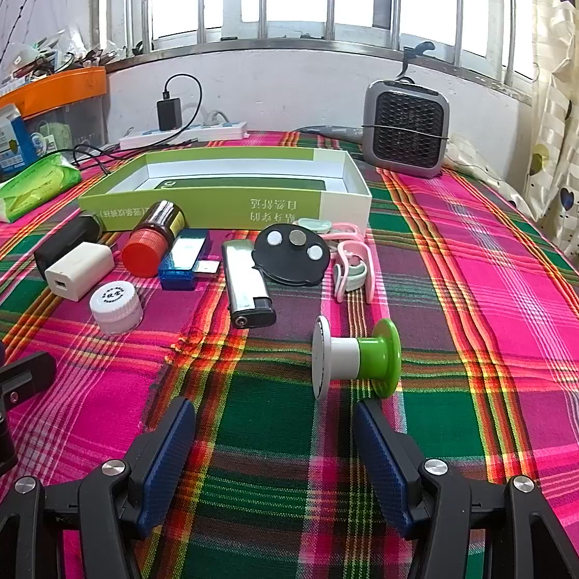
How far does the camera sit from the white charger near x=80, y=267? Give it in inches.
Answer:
6.8
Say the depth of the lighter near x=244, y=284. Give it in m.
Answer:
0.172
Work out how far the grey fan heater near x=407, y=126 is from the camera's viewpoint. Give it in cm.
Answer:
33.0
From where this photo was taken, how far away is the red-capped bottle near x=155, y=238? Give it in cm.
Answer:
18.3
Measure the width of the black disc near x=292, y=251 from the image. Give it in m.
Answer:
0.046
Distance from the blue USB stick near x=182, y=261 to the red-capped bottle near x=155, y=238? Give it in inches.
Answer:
1.0
